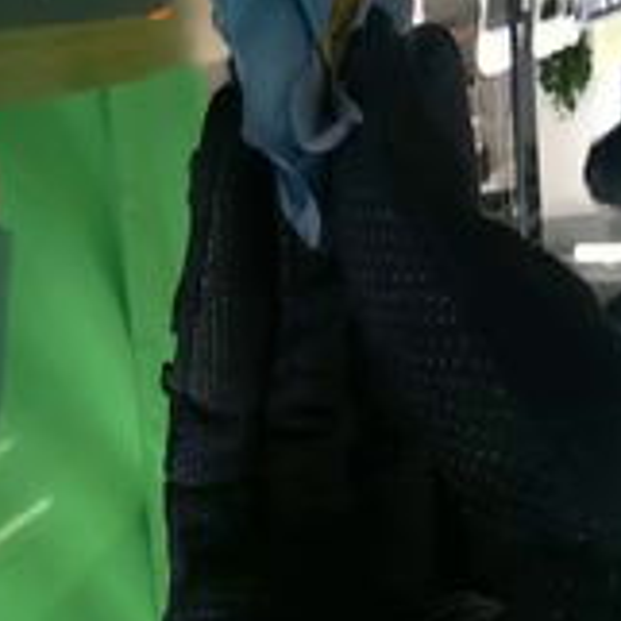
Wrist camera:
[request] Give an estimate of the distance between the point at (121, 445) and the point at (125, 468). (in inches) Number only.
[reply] 1.7
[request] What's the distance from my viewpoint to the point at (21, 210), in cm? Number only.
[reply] 106.6
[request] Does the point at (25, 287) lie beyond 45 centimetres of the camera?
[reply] Yep.
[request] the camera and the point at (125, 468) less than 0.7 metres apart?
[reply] Nope.
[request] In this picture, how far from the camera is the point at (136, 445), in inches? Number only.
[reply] 50.3
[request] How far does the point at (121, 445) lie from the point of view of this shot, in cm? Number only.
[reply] 125.9
